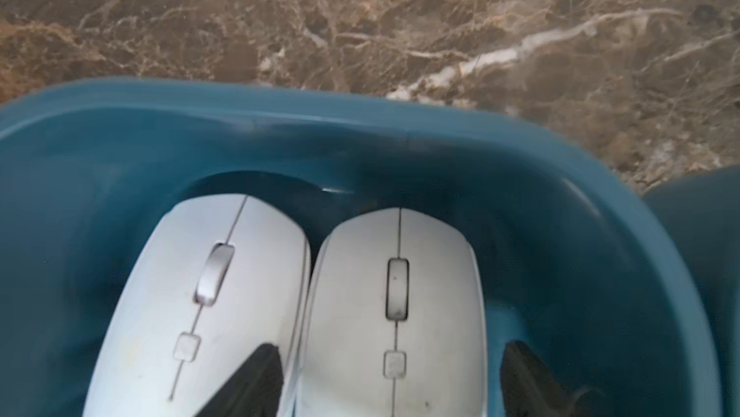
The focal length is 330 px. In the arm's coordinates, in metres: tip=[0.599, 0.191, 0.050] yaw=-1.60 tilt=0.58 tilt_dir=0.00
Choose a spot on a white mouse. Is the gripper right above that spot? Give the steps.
White mouse: pixel (394, 361)
Where the gripper would land: (392, 361)
Offset right in the image: about 0.000 m
Offset up in the image: about -0.001 m
Image right, in the arm's axes = (cos(yaw), sin(yaw)) = (cos(-1.60), sin(-1.60)) = (-0.029, -1.000)
Image up, in the arm's axes = (-sin(yaw), cos(yaw)) = (1.000, -0.029)
Move = offset right * image right + offset up * image up = 0.000 * (-0.029, -1.000) + (-0.001) * (1.000, -0.029) = (-0.001, 0.000) m
Target = tip + move = (0.599, 0.191) + (-0.001, 0.000) = (0.598, 0.191) m
Length of the move = sqrt((-0.001)^2 + 0.000^2) = 0.001 m
Lined up (within 0.02 m)? 0.001 < 0.02, so yes
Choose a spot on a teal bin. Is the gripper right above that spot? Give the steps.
Teal bin: pixel (49, 191)
Where the gripper would land: (392, 361)
Offset right in the image: about -0.083 m
Offset up in the image: about 0.044 m
Image right, in the arm's axes = (cos(yaw), sin(yaw)) = (cos(-1.60), sin(-1.60)) = (-0.029, -1.000)
Image up, in the arm's axes = (-sin(yaw), cos(yaw)) = (1.000, -0.029)
Move = offset right * image right + offset up * image up = -0.083 * (-0.029, -1.000) + 0.044 * (1.000, -0.029) = (0.046, 0.082) m
Target = tip + move = (0.599, 0.191) + (0.046, 0.082) = (0.645, 0.273) m
Length of the move = sqrt(0.046^2 + 0.082^2) = 0.094 m
Lined up (within 0.02 m)? 0.094 >= 0.02, so no
